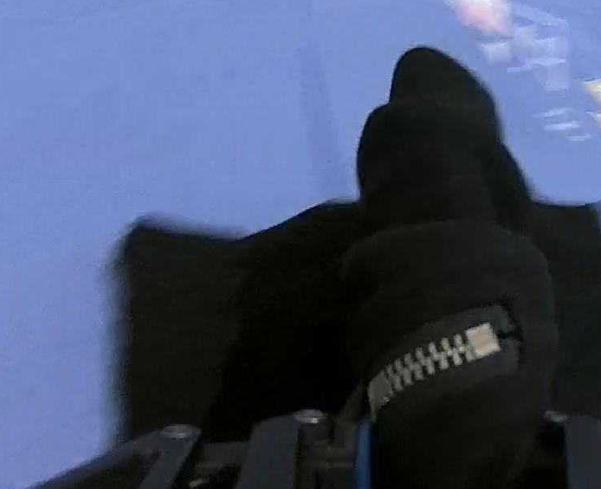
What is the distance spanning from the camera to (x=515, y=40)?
43.1 centimetres

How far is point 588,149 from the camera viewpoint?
40.3 cm

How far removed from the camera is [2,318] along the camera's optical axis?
8.68 inches

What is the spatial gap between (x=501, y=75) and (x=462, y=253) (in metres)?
0.324

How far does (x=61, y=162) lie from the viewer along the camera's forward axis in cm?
25.9

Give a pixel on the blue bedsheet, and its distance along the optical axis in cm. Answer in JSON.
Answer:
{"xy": [94, 16], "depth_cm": 29.9}

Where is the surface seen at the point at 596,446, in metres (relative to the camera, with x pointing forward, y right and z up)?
(0.082, 0.044, -0.032)

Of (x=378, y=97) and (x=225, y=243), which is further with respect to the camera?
(x=378, y=97)

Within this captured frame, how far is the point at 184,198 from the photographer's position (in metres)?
0.274

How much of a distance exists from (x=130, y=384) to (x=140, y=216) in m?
0.074

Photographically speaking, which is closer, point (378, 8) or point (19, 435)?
point (19, 435)

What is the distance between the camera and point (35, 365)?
8.58 inches

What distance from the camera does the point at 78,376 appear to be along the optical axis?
223 millimetres

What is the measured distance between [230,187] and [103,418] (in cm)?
12.2

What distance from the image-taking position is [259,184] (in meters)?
0.293

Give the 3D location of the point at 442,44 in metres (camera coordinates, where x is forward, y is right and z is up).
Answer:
(0.394, 0.093, 0.138)

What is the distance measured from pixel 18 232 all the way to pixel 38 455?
9.1cm

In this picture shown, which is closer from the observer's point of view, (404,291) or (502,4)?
(404,291)
